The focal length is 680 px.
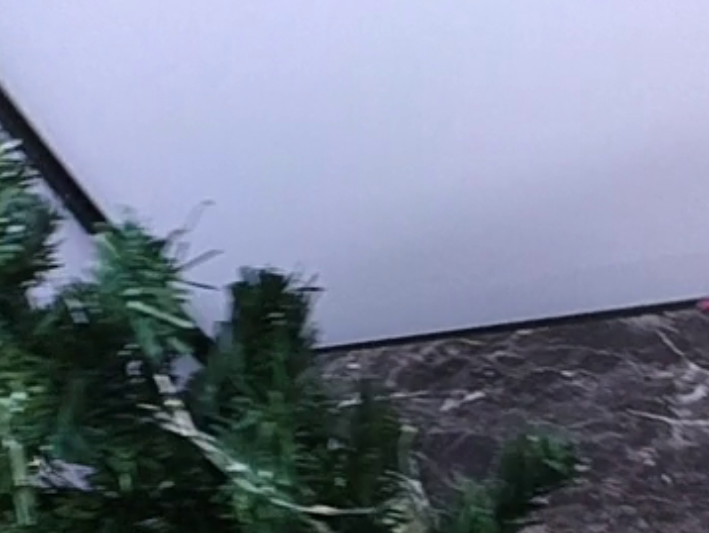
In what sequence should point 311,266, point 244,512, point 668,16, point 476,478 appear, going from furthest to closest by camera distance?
point 311,266 > point 476,478 > point 668,16 > point 244,512

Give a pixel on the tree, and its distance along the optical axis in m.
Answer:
(175,466), 0.207 m

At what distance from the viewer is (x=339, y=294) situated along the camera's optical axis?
829mm

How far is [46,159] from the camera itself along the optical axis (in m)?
0.926

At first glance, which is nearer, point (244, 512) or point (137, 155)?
point (244, 512)

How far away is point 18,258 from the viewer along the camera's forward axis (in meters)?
0.178

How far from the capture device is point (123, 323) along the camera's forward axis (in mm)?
191

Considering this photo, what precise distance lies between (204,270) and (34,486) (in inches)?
30.41

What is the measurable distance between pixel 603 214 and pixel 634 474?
0.779 ft

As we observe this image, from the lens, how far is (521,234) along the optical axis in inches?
25.11

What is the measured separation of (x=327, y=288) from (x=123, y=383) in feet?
2.107

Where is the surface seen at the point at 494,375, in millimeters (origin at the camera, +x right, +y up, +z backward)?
(134, -103, -634)

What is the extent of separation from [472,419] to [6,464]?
0.485 metres

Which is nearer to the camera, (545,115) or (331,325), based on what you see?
(545,115)

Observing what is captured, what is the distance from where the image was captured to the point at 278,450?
18.0 cm

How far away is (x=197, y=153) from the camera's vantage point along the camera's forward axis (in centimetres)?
78.5

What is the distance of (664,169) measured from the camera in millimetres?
519

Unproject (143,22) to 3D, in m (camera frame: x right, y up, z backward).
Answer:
(-0.228, 0.269, -0.688)
